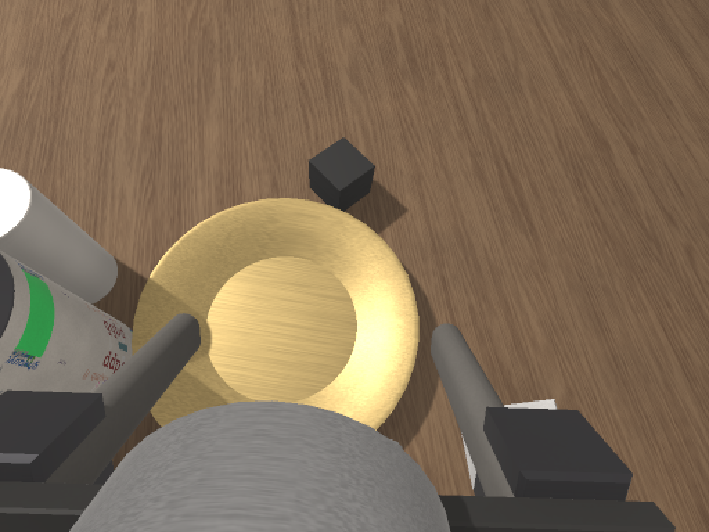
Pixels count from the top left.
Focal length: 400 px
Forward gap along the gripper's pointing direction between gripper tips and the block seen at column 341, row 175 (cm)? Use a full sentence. Ignoring sideways offset, the block seen at column 341, row 175 is ahead of the fingertips along the tool axis by 16 cm.
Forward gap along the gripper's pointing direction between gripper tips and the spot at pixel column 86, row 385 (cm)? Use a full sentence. Ignoring sideways offset, the spot at pixel column 86, row 385 is ahead of the fingertips along the tool axis by 4 cm.
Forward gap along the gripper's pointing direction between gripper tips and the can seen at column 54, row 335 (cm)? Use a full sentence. Ignoring sideways offset, the can seen at column 54, row 335 is ahead of the fingertips along the tool axis by 2 cm.
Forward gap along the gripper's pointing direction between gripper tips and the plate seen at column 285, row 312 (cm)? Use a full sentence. Ignoring sideways offset, the plate is ahead of the fingertips along the tool axis by 12 cm.
